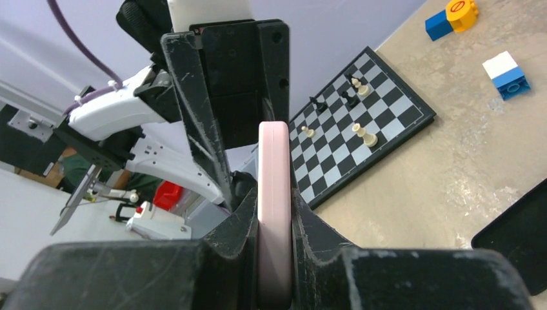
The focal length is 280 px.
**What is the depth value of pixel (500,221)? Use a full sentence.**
The distance from the camera to pixel (500,221) is 0.328m.

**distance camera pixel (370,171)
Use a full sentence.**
Looking through the camera, pixel (370,171) is about 0.519m away.

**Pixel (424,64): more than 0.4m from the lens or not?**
Yes.

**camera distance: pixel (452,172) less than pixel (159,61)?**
No.

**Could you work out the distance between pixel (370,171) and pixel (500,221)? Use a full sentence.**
Pixel (370,171) and pixel (500,221) are 0.218m apart.

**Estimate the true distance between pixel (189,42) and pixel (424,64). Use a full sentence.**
A string stretched from pixel (189,42) to pixel (424,64) would measure 0.511m.

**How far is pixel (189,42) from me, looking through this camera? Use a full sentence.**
Pixel (189,42) is at a depth of 0.181m.

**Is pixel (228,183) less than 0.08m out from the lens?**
No.

